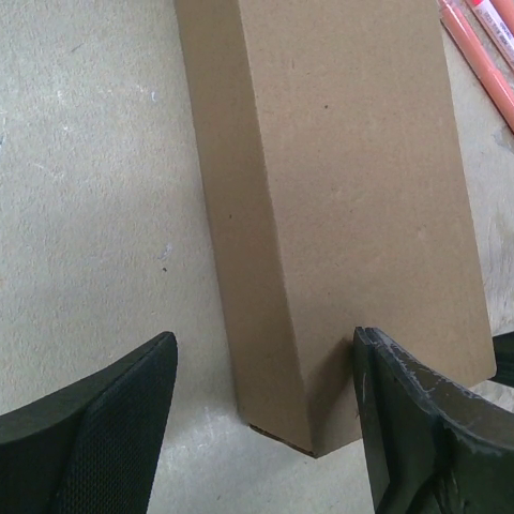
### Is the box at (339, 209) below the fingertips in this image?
no

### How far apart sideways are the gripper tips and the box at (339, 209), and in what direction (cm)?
2.3 to the right

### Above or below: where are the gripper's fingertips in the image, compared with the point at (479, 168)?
below

